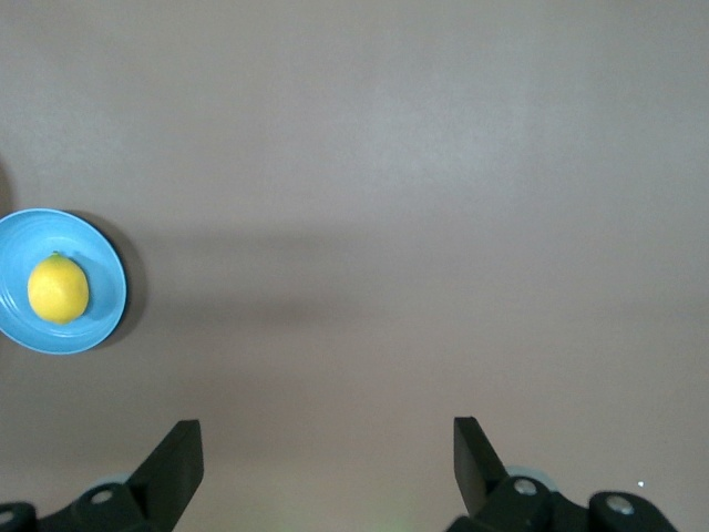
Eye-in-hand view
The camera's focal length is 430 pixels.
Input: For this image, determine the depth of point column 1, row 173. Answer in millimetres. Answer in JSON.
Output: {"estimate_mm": 561}
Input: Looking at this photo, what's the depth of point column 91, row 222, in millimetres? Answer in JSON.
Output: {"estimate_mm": 575}
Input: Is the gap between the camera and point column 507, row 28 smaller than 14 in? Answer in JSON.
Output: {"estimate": false}
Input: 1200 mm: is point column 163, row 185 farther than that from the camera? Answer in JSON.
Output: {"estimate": false}
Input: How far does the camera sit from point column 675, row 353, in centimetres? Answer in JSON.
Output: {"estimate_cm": 60.9}
